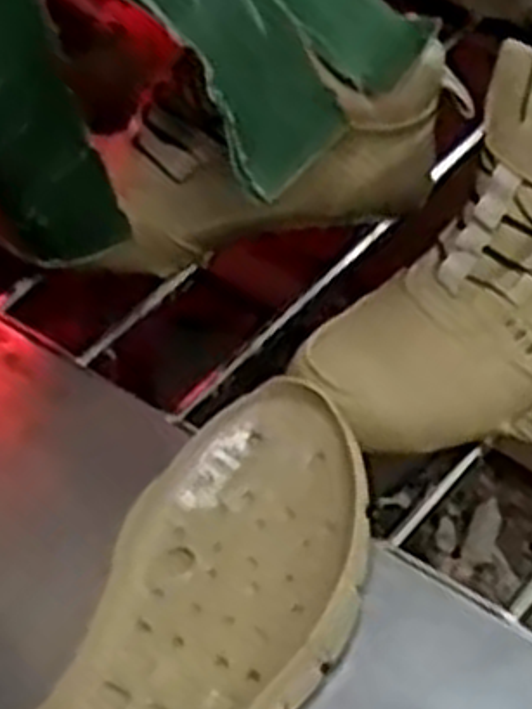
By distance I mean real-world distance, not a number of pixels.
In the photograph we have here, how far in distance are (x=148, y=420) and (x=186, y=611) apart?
0.557 ft

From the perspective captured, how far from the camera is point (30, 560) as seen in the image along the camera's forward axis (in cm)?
64.3

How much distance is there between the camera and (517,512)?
2.855ft

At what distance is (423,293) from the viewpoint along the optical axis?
62.8 centimetres

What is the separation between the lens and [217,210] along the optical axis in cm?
70.6

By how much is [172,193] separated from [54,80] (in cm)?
9.3

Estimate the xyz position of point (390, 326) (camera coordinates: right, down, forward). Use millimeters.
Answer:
(62, -13, 625)

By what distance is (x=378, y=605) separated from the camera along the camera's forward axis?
54.7 cm

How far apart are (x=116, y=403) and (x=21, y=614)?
0.408 feet

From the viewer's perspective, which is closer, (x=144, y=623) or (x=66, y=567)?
(x=144, y=623)

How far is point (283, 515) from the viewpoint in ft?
1.830

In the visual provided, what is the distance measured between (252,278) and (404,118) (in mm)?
306

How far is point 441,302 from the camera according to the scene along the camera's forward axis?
620 mm

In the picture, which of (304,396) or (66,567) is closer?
(304,396)

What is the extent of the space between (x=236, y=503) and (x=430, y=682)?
0.119 meters

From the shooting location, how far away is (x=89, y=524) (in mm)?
665

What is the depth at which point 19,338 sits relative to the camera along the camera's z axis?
679 millimetres

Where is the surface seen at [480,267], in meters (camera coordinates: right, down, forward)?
(0.104, -0.041, 0.611)

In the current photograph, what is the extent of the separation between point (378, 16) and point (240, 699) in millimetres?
381

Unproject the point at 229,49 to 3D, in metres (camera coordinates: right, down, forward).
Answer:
(-0.016, -0.140, 0.612)
